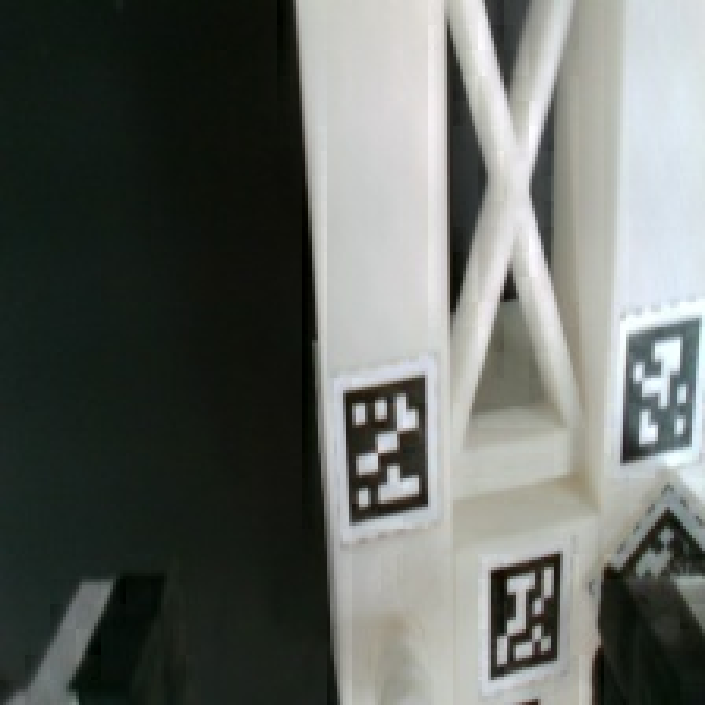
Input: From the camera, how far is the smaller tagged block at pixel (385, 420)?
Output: Approximately 12.4 cm.
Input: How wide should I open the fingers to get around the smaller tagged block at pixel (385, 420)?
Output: It's about 2.6 cm across.
